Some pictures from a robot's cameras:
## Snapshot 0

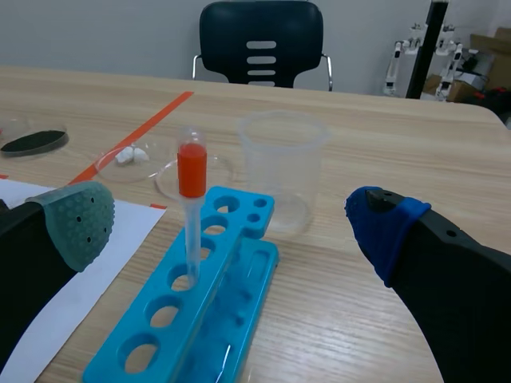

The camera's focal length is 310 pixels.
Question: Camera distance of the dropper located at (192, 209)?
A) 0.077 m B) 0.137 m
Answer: B)

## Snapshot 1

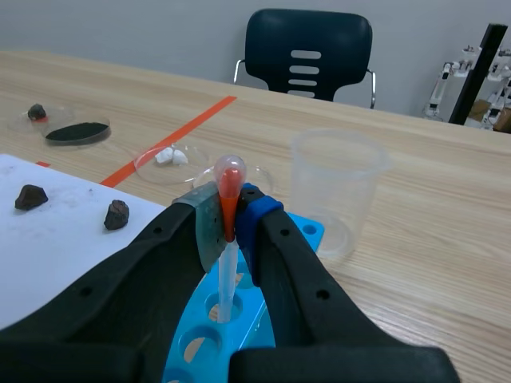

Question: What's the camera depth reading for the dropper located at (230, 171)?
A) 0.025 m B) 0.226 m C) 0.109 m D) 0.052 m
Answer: C)

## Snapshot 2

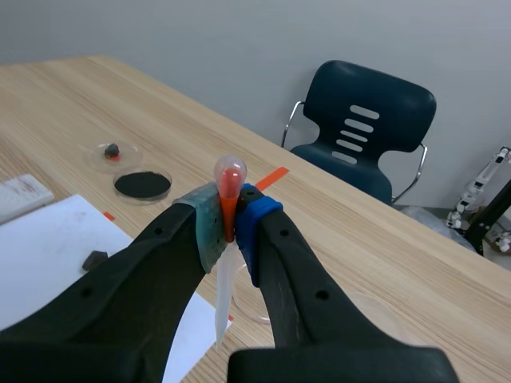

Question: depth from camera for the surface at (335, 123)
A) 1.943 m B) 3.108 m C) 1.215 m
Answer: C)

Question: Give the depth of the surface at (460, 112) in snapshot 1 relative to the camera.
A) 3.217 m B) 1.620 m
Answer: B)

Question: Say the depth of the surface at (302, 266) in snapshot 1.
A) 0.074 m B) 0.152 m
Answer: A)

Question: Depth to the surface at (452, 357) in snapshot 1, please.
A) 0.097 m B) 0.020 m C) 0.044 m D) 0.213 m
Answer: D)

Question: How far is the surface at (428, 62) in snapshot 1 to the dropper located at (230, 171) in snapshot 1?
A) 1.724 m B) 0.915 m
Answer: A)

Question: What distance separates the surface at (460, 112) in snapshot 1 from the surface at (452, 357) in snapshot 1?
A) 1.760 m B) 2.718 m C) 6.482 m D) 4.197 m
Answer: A)

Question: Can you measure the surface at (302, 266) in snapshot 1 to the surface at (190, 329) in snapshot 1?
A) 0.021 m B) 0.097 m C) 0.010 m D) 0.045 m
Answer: B)

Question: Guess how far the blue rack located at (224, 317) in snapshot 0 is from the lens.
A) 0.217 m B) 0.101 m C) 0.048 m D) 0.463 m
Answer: A)

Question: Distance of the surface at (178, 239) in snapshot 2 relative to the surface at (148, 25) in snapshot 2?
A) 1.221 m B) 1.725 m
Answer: A)

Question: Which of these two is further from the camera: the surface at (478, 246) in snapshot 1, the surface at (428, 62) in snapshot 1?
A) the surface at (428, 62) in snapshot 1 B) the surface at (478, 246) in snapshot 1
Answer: A)

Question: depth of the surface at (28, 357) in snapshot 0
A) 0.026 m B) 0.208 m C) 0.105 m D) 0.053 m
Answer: B)

